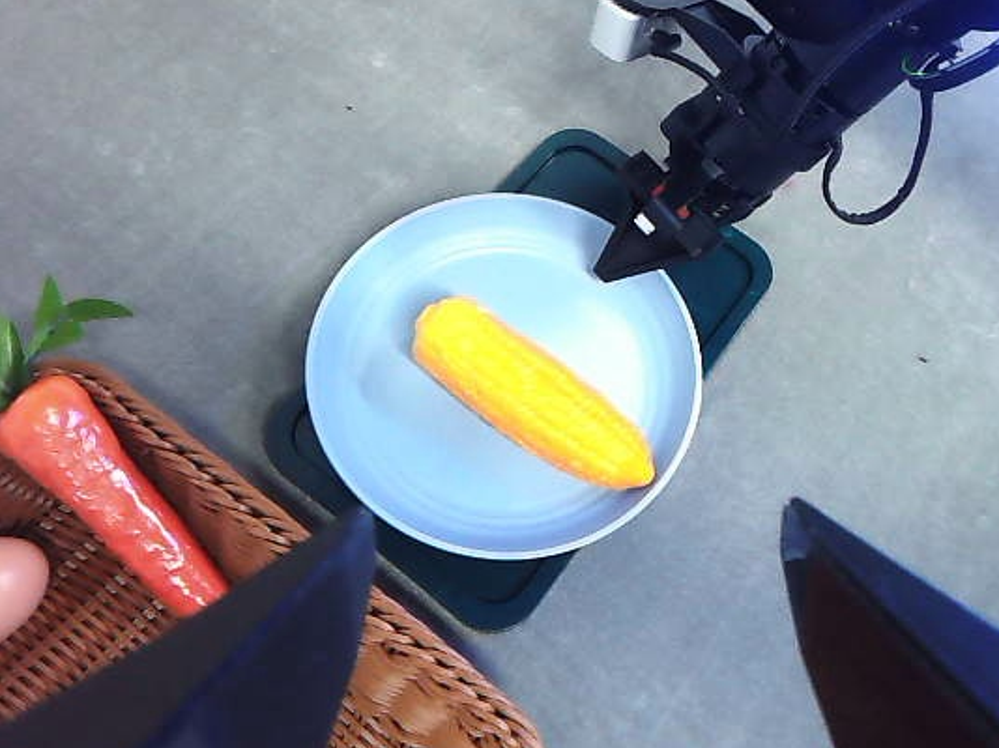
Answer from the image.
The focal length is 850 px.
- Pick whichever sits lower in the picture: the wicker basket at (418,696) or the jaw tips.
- the wicker basket at (418,696)
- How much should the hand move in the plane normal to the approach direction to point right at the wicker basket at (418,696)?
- left: 69 mm and down: 200 mm
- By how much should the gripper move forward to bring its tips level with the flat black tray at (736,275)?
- around 374 mm
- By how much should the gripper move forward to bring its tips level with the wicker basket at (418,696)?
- around 174 mm
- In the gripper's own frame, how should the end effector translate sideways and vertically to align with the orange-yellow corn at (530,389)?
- left: 26 mm and down: 103 mm
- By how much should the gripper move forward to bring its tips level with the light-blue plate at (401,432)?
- around 289 mm
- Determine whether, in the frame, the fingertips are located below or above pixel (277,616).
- above
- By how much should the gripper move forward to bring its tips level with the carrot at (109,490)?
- around 205 mm
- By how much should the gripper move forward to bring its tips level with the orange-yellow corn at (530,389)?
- around 266 mm
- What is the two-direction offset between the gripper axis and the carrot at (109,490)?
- left: 198 mm and down: 120 mm
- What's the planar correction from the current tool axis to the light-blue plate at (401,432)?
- left: 95 mm and down: 138 mm
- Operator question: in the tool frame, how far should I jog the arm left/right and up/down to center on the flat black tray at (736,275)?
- right: 90 mm and down: 78 mm
